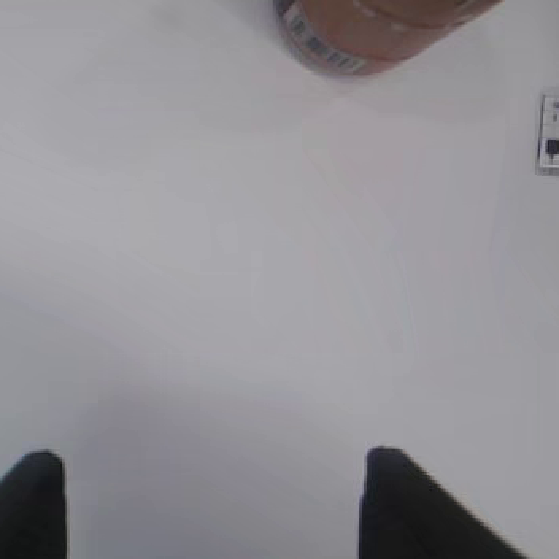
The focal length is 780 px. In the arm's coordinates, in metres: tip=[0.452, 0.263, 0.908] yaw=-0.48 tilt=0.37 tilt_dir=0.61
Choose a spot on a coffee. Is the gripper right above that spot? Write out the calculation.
Coffee: at (393, 2)
Where the gripper would land: (133, 380)
Offset right in the picture ≈ 0.058 m
Offset up in the picture ≈ 0.103 m
Picture right, in the arm's axes = (cos(yaw), sin(yaw)) = (cos(-0.48), sin(-0.48)) = (0.887, -0.462)
Picture up, in the arm's axes = (-sin(yaw), cos(yaw)) = (0.462, 0.887)
Move = offset right × picture right + offset up × picture up = 0.058 × (0.887, -0.462) + 0.103 × (0.462, 0.887) = (0.099, 0.065) m
New position = tip + move = (0.452, 0.263) + (0.099, 0.065) = (0.551, 0.328) m
Distance to move = √(0.099² + 0.065²) = 0.118 m
Lined up (within 0.02 m)? 0.118 ≥ 0.02, so no
